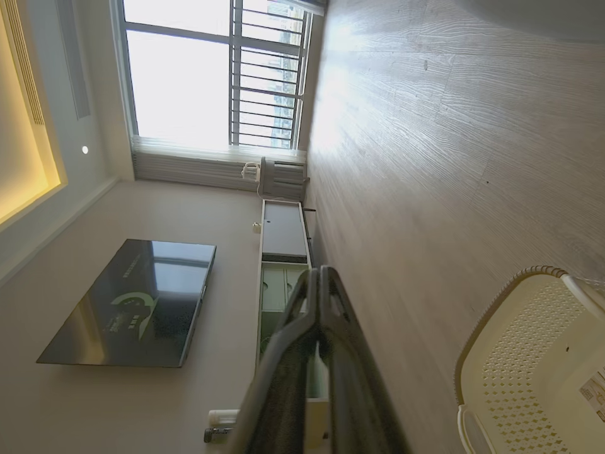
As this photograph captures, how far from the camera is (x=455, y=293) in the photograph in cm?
78.2

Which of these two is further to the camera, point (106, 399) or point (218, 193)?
point (218, 193)

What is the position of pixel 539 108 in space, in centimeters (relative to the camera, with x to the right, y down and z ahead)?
(44.0, -22.0, 55.1)

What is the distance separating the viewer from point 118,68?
3505 mm

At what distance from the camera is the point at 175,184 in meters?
3.925

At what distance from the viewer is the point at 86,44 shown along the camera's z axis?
11.113ft

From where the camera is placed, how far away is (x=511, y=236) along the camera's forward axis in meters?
0.606

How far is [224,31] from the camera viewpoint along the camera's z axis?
11.677 ft

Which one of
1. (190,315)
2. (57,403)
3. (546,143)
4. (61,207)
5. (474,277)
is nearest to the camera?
(546,143)

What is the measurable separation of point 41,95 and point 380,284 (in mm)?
3385

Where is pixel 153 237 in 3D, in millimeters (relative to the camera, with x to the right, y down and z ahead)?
(-1366, 98, 2924)

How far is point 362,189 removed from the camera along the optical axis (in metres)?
1.593

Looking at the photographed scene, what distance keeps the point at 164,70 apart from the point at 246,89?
1014mm

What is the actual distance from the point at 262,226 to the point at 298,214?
36.5 centimetres

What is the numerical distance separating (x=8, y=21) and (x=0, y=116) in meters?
0.797

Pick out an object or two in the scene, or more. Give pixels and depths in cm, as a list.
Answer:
- wall-mounted TV [134,303]: 211.6 cm
- low cabinet [282,253]: 211.3 cm

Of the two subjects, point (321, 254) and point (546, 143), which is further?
point (321, 254)

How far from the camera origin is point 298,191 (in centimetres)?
366.3
